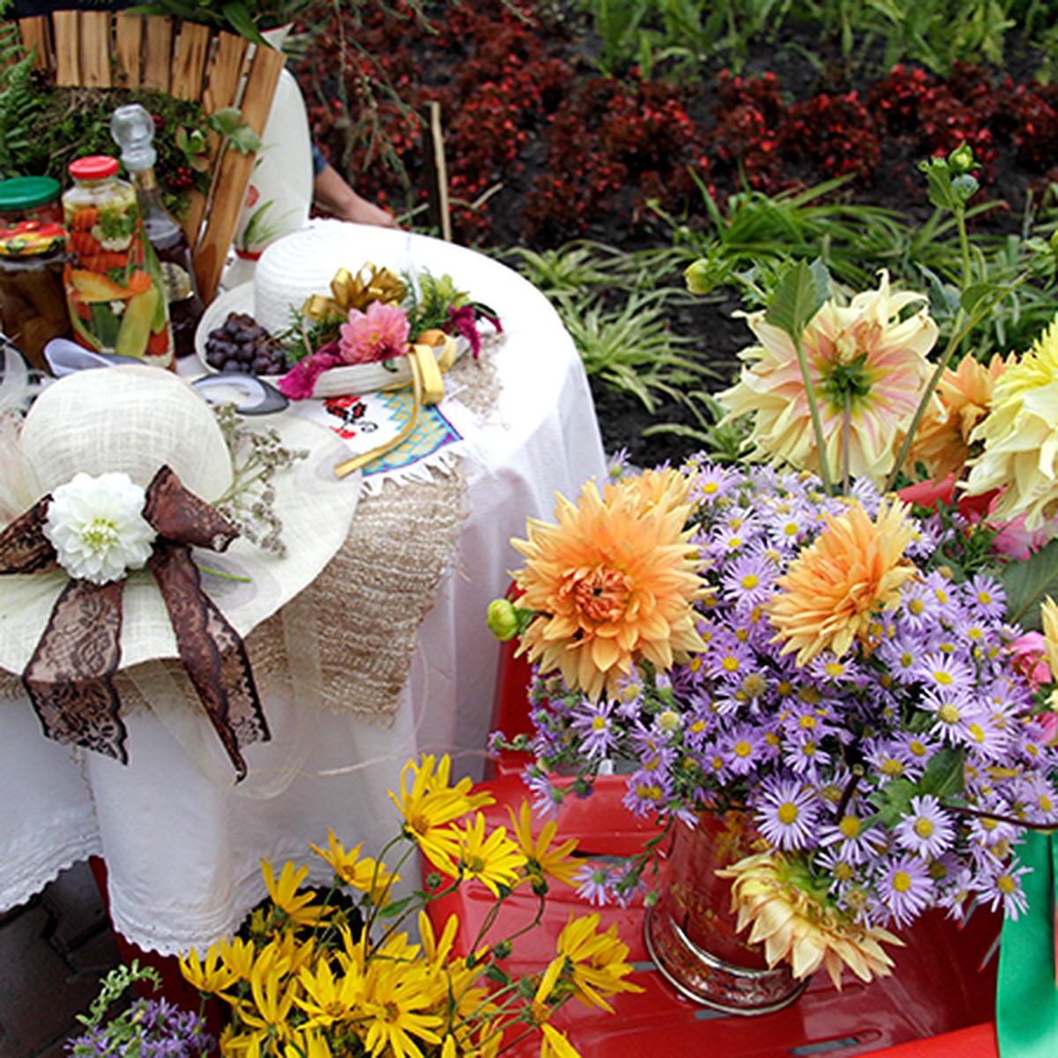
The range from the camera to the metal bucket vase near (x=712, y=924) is 1.34 meters.
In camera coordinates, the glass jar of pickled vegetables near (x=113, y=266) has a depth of 1.75 meters.
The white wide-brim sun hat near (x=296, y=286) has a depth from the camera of 1.80 meters.
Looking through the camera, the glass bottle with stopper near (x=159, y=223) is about 1.87 meters away.
